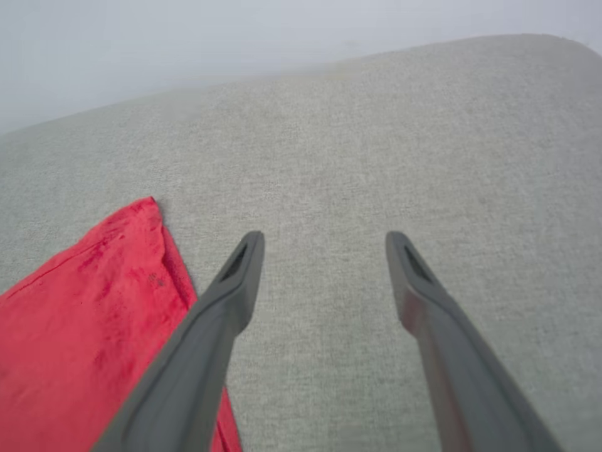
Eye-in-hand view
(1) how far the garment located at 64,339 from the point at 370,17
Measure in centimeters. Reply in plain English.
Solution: 53.2 centimeters or so.
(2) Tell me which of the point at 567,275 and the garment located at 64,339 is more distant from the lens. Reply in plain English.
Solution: the garment located at 64,339
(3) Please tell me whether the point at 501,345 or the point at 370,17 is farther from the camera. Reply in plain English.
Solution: the point at 370,17
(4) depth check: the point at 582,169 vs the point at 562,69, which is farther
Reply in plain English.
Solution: The point at 562,69 lies farther out.
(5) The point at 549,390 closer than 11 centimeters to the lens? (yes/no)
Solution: No.
